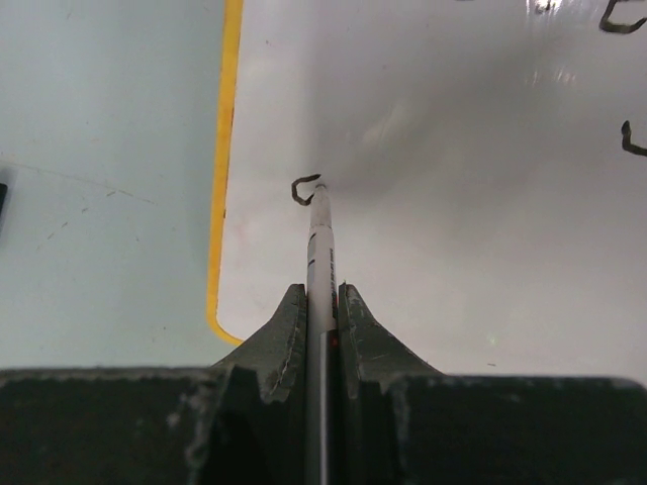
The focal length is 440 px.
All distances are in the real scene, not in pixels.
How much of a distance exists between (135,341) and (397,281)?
177mm

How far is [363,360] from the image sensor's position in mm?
83

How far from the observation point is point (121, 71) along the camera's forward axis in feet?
0.970

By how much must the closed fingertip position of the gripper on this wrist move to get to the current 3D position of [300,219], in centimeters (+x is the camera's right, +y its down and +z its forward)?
(-1.1, -2.8, 5.1)

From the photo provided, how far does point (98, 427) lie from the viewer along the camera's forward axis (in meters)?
0.032

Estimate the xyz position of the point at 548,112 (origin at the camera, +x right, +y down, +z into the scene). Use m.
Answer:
(0.084, -0.048, 0.161)

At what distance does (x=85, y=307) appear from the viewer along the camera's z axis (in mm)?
281

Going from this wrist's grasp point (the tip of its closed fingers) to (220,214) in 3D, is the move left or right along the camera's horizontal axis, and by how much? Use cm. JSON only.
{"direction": "left", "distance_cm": 4.8}

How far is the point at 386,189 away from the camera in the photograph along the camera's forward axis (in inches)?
7.34

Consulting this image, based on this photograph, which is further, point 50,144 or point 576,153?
point 50,144

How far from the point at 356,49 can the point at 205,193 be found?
0.176m

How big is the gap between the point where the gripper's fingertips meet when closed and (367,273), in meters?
0.074

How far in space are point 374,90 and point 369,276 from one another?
9.6 cm

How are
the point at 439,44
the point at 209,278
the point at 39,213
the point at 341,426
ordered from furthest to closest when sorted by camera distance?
1. the point at 39,213
2. the point at 209,278
3. the point at 439,44
4. the point at 341,426

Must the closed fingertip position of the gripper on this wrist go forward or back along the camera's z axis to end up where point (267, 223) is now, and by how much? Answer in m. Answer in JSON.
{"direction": "forward", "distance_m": 0.053}

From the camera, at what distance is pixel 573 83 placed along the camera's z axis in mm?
153

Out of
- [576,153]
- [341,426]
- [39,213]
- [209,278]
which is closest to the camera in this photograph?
[341,426]

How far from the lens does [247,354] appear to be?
0.287 ft

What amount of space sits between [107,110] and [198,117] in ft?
0.197

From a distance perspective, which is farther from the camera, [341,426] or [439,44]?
[439,44]

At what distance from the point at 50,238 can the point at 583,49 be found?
305mm

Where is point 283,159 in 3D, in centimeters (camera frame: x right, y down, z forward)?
(-1.6, -3.4, 17.9)

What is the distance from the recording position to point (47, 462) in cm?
3.1

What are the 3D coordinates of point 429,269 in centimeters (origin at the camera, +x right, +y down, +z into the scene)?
(5.3, 1.3, 21.6)

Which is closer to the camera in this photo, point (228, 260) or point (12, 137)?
point (228, 260)

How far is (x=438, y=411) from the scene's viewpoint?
0.107 ft

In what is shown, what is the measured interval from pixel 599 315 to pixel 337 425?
8.21 inches
